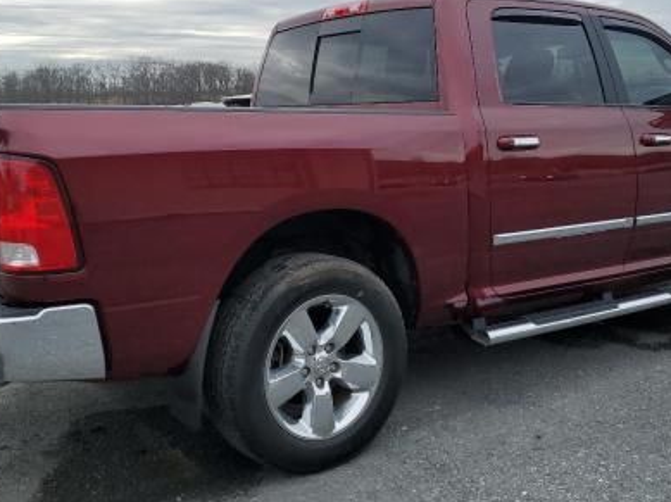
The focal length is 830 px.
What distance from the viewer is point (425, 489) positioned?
306cm

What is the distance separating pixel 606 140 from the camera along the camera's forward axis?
3.99 m

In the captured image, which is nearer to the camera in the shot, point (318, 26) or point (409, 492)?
point (409, 492)

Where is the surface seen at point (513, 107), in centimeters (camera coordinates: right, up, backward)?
(80, 65, -371)

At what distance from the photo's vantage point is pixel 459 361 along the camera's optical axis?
4.51 m

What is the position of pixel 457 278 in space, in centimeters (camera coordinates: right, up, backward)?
(54, -12, -361)

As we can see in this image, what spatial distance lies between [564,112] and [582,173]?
299 millimetres

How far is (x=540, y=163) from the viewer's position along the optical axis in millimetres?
3724

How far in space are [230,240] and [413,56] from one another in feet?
4.70

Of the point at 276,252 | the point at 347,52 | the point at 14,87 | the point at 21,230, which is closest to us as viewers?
the point at 21,230

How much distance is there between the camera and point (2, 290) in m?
2.72

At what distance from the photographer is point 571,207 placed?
3876 millimetres

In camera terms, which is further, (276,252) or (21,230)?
(276,252)

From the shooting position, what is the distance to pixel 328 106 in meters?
4.29

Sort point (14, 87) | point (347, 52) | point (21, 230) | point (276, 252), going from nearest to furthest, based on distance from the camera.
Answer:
1. point (21, 230)
2. point (276, 252)
3. point (347, 52)
4. point (14, 87)

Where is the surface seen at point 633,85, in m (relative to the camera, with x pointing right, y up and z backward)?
(1.59, 0.88, -4.33)

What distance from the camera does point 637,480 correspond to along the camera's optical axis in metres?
3.03

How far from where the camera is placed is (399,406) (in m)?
3.89

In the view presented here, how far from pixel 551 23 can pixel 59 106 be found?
2.50 m

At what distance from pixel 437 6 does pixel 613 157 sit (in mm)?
1155

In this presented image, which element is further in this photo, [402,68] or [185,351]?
[402,68]

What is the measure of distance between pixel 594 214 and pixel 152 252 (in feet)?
7.29

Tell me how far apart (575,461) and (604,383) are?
3.14 feet
